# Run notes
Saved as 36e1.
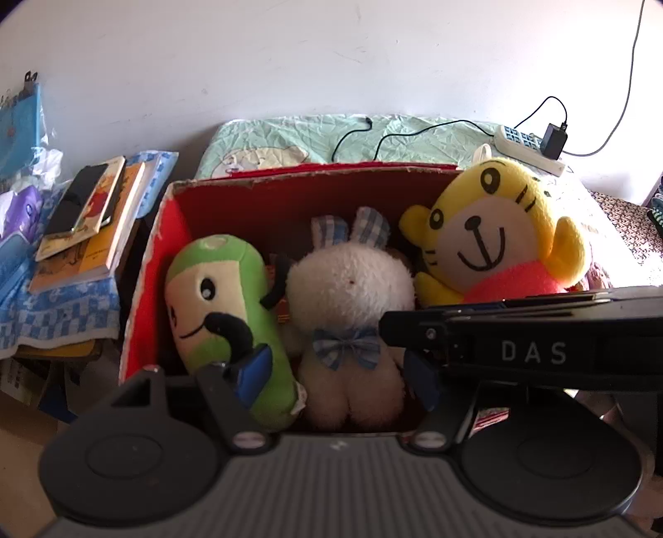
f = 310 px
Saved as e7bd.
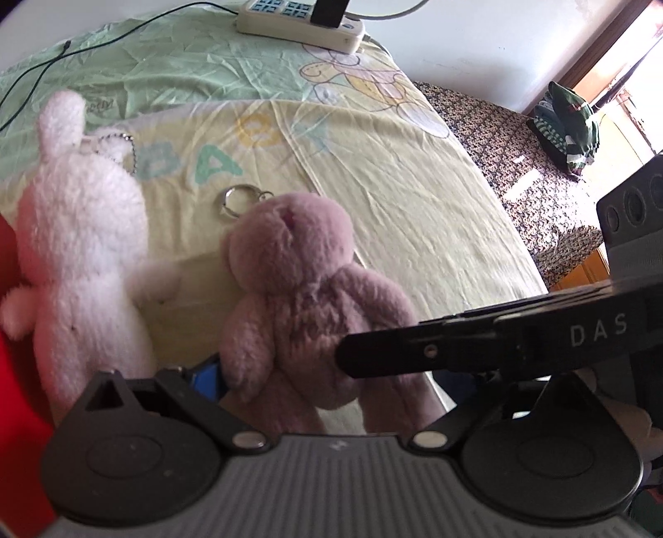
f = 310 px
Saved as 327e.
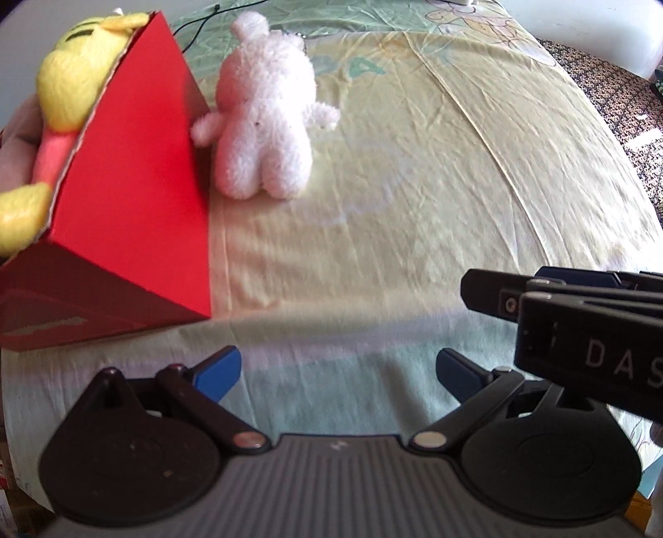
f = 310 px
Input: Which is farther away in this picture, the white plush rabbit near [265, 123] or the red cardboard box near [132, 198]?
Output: As for the white plush rabbit near [265, 123] and the red cardboard box near [132, 198], the farther away is the white plush rabbit.
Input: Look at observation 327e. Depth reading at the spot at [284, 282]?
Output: The z-distance from the camera to the spot at [284, 282] is 19.0 centimeters.
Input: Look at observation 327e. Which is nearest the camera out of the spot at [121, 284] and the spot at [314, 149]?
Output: The nearer to the camera, of the spot at [121, 284] and the spot at [314, 149], is the spot at [121, 284].
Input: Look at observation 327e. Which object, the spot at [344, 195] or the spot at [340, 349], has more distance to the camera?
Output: Between the spot at [340, 349] and the spot at [344, 195], the one that lies farther from the camera is the spot at [344, 195].
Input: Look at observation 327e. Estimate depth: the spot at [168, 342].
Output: The spot at [168, 342] appears at a camera distance of 18.0 centimeters.
